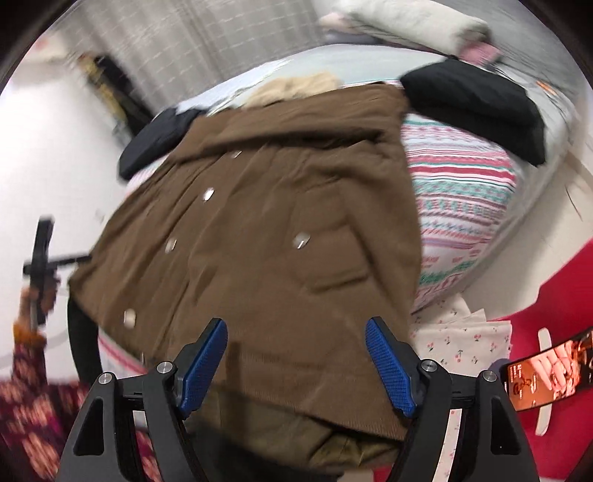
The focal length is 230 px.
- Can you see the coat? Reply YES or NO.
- YES
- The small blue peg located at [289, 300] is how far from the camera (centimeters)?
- No small blue peg visible
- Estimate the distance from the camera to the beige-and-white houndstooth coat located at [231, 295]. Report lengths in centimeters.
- Not in view
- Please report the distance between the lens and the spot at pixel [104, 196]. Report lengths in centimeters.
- About 119.6cm
